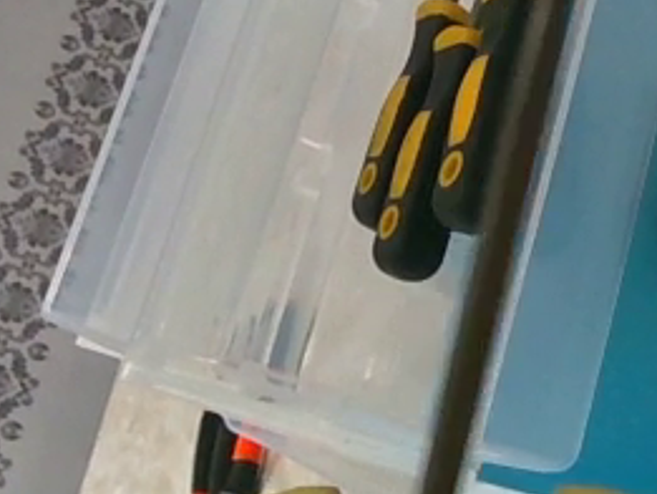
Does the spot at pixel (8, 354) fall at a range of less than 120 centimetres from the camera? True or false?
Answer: True.
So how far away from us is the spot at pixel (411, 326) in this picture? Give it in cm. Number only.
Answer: 37.9
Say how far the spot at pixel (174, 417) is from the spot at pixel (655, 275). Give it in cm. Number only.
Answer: 39.9
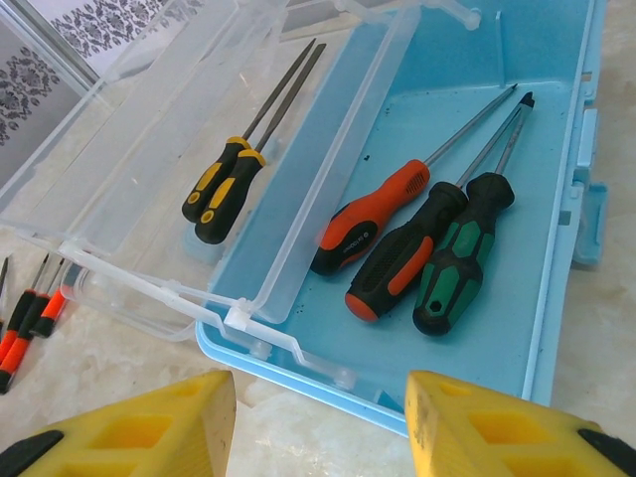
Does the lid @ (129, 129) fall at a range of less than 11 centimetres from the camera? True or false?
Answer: False.
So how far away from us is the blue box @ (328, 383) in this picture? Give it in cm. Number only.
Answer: 15.5
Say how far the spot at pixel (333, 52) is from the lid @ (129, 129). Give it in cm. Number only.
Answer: 14.9
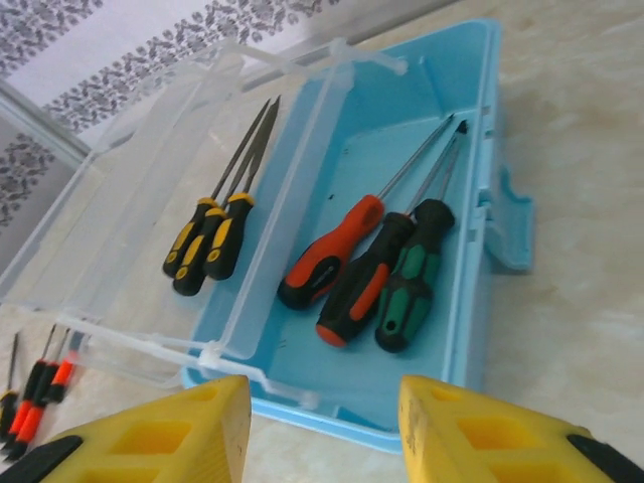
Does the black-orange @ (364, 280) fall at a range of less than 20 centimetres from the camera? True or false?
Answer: False.
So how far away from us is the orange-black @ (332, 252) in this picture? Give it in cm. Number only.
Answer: 27.6
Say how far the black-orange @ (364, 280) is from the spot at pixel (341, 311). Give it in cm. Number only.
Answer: 2.4
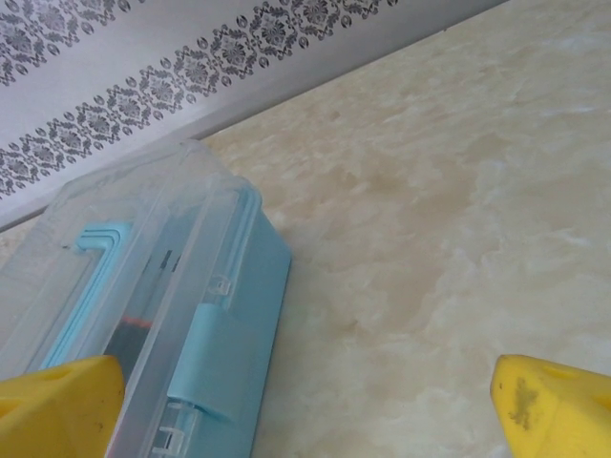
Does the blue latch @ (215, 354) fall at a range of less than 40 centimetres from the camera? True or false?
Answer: True.
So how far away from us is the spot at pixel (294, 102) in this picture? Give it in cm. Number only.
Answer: 48.5
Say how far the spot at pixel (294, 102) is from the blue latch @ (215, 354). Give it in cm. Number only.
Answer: 37.6
